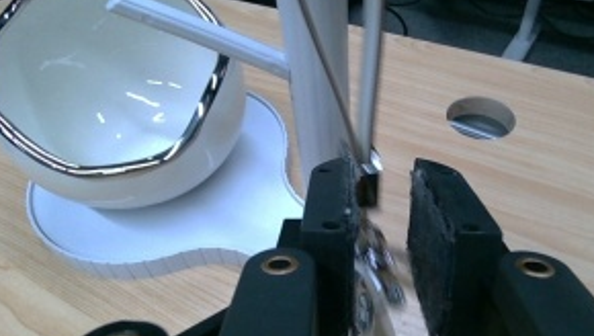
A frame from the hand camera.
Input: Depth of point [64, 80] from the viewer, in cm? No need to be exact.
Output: 28 centimetres
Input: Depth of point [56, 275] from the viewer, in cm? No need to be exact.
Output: 27 centimetres
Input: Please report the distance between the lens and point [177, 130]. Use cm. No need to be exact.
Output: 30 centimetres
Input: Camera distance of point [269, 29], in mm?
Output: 444 millimetres
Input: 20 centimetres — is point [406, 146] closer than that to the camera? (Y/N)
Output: N
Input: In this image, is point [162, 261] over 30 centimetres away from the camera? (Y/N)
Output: N
